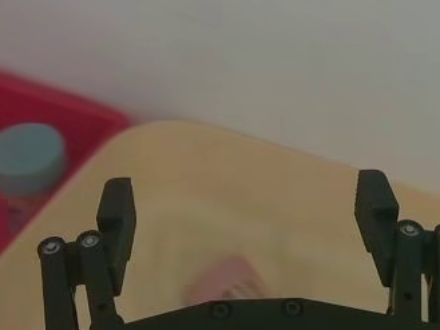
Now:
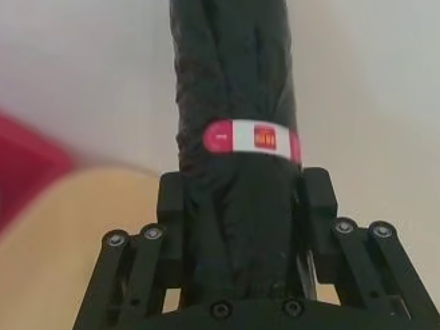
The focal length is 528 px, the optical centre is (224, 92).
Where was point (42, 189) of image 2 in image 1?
[105, 141]
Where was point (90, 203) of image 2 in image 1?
[149, 154]
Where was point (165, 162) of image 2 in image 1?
[212, 109]
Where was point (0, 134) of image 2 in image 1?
[65, 104]
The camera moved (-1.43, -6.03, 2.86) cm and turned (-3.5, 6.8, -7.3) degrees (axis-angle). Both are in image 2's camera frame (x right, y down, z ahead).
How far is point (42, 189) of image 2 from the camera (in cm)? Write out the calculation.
Match in image 1: (105, 141)
Lens distortion: small
Without the rotation = (105, 141) rotated by (3.5, -6.8, 7.3) degrees = (34, 90)
Shift in y = 90 - 189 = -99 px
Pixels from centre = 90 - 92 = -2 px
Depth = (focal length · move down - pixels from centre · move ahead) / shift = (528 · (-6.03) - (-2) · 2.86) / (-99) = (-3183.84 - (-5.72)) / (-99) = -3178.12 / (-99) = 32.1 cm
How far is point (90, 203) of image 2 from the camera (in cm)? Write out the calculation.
Match in image 1: (149, 154)
Lens distortion: small
Without the rotation = (149, 154) rotated by (3.5, -6.8, 7.3) degrees = (79, 108)
Shift in y = 108 - 203 = -95 px
Pixels from centre = 108 - 92 = 16 px
Depth = (focal length · move down - pixels from centre · move ahead) / shift = (528 · (-6.03) - 16 · 2.86) / (-95) = (-3183.84 - 45.76) / (-95) = -3229.6 / (-95) = 34.0 cm
